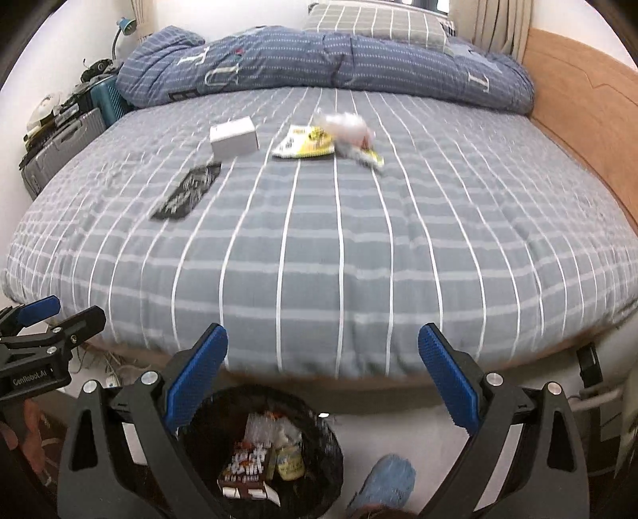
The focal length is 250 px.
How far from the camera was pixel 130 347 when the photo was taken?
19.6 cm

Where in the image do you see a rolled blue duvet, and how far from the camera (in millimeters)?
[326, 60], 618 millimeters

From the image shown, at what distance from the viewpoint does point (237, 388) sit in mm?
371

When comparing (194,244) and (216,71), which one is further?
(216,71)

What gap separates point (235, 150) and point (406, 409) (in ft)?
2.337

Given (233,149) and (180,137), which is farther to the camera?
(180,137)

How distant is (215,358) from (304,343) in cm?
9.6

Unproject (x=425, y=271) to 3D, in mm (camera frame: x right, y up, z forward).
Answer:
(90, -10, 209)

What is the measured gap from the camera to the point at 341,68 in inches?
25.51

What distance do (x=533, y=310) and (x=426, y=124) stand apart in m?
0.464

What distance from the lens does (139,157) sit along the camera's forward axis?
0.373 m

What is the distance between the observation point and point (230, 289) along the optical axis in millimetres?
190

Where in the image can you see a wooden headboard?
[582,108]

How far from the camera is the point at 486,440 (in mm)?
39

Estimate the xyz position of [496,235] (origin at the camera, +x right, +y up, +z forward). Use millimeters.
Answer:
(208, 30, 245)

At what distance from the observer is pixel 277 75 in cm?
66.4

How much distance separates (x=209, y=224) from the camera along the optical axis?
235 mm

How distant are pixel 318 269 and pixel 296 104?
56.1 cm
